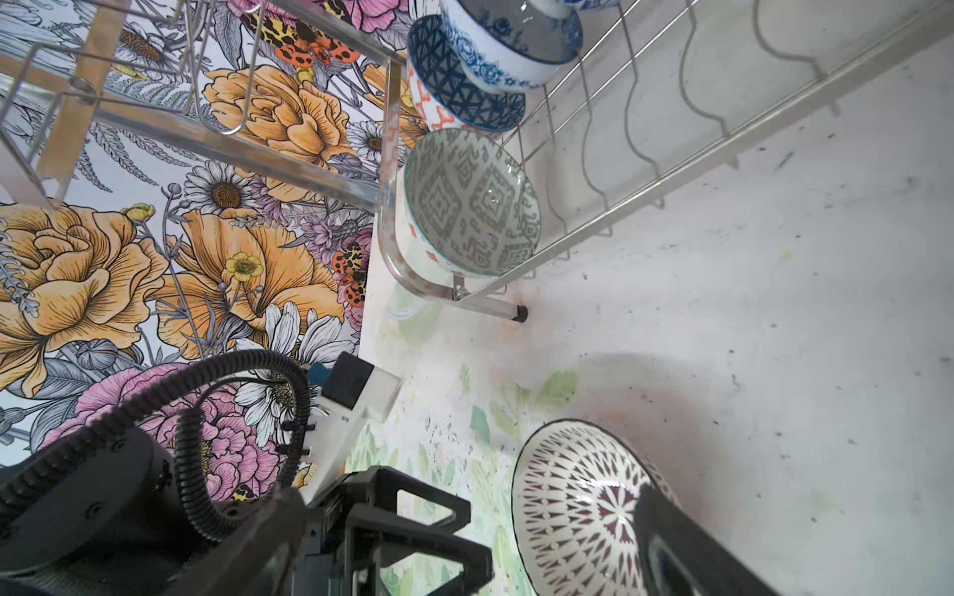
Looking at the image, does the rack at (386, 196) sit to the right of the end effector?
No.
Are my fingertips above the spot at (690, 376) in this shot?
No.
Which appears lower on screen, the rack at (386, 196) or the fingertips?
The fingertips are lower in the photo.
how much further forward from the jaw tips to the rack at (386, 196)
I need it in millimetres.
Along the gripper's pointing direction, the rack at (386, 196) lies ahead of the fingertips by 231 millimetres.
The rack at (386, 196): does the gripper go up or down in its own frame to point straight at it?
In the end effector's frame, the vertical direction toward the rack at (386, 196) is up.
